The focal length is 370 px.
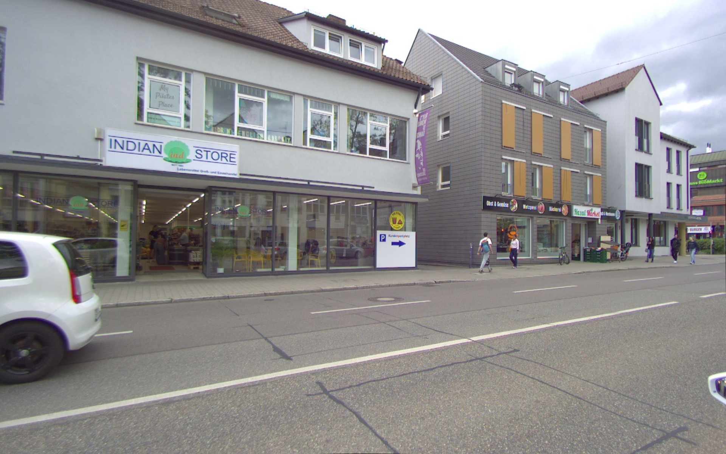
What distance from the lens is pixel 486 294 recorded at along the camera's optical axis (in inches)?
358

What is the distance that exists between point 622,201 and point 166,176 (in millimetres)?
28122

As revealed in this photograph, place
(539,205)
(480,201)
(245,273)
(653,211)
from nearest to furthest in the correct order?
(245,273)
(480,201)
(539,205)
(653,211)

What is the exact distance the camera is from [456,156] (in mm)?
19953

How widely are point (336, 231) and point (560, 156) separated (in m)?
14.1

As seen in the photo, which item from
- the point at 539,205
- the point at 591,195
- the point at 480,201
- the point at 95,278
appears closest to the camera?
the point at 95,278

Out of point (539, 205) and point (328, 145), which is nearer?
point (328, 145)

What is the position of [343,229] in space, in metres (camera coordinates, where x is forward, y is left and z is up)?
(19.63, 1.19, 0.01)

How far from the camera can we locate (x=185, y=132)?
12.0 meters

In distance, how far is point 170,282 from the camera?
1038 centimetres

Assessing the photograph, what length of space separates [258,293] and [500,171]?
16815 millimetres

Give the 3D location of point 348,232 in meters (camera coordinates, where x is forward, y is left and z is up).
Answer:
(19.77, 0.94, -0.12)

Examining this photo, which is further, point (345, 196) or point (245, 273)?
point (345, 196)

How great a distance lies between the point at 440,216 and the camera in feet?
68.9

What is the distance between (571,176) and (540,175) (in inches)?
121

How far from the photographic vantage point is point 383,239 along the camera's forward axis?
634 inches

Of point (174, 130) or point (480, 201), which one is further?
point (480, 201)

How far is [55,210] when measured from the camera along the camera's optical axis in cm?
2852

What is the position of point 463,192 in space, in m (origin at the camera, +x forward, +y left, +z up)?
(19.53, -5.13, 1.87)

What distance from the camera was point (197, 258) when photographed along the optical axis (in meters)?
15.3

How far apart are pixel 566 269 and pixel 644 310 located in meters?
10.2

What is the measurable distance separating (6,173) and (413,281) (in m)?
12.1

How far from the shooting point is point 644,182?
92.2 ft
